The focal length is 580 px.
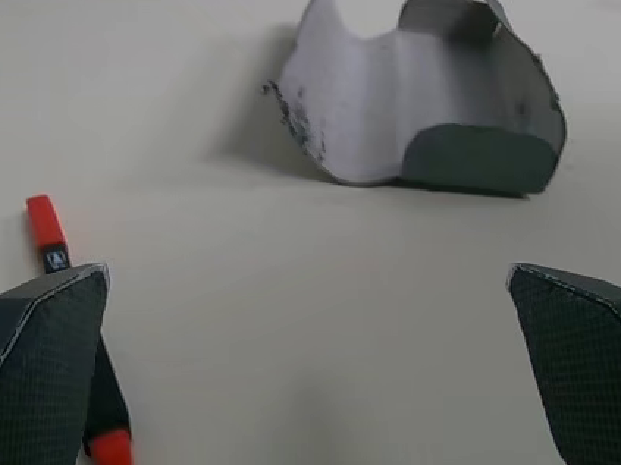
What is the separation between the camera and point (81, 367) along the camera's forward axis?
0.085 m

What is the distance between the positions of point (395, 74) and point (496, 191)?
0.108m

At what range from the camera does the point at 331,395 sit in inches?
6.30

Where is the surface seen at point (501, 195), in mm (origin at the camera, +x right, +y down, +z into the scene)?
(74, -14, 234)

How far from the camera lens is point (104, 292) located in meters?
0.102

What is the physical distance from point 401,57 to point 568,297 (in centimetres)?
26.5

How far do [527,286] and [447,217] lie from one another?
123 mm

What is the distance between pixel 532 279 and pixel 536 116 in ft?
0.519

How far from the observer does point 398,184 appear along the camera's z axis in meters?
0.239

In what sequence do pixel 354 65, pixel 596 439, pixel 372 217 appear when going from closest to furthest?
1. pixel 596 439
2. pixel 372 217
3. pixel 354 65

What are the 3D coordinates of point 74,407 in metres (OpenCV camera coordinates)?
(-0.034, 0.025, 0.080)

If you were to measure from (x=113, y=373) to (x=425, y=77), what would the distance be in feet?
0.745

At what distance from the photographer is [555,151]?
8.73 inches

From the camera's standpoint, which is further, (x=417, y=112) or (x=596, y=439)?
(x=417, y=112)

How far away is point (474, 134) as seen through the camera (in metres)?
0.221

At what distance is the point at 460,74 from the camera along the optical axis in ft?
1.021

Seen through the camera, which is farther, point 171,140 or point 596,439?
point 171,140

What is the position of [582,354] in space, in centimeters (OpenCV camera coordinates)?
(3.8, 1.7, 8.5)

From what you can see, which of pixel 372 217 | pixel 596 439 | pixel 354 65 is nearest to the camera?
pixel 596 439

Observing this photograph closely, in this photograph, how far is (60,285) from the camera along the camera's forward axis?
8.1cm

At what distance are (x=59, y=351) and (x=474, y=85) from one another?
267 mm

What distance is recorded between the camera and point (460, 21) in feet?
1.087

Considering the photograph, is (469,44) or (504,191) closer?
(504,191)
